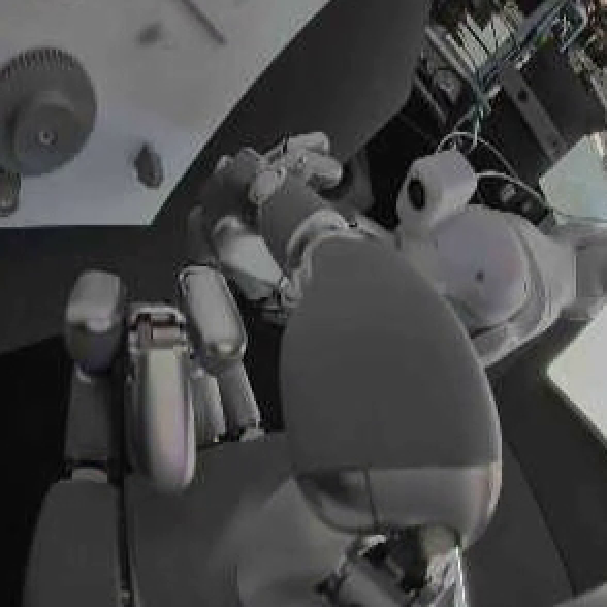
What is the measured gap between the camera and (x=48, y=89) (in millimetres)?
74

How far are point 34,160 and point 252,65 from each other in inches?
6.59

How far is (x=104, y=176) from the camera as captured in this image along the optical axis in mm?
160

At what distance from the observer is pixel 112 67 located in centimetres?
10.3

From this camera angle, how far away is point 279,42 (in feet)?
0.595

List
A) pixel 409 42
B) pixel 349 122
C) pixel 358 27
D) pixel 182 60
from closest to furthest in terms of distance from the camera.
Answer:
1. pixel 182 60
2. pixel 358 27
3. pixel 409 42
4. pixel 349 122

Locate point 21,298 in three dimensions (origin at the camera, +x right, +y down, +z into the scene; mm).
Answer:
(-258, 3, 170)

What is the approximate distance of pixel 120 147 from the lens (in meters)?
0.152

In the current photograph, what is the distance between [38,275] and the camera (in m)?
0.172

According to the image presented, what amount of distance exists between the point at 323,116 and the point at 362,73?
0.074 metres

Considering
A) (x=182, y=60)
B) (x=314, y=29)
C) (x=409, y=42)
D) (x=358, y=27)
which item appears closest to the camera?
(x=182, y=60)

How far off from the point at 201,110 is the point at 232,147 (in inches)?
3.13

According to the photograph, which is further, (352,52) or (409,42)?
(409,42)

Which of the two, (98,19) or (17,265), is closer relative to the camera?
(98,19)

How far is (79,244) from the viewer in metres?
0.193

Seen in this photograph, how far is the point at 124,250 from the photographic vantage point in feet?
0.858

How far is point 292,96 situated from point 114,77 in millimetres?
197

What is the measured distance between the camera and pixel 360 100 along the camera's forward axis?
39.2 centimetres

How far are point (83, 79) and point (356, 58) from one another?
0.299 metres

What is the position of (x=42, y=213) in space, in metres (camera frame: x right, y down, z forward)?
(-0.180, -0.047, 0.132)

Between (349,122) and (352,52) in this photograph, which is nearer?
(352,52)

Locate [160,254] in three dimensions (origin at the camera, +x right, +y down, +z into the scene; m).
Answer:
(-0.191, -0.051, 0.335)

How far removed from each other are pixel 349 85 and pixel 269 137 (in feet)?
0.443
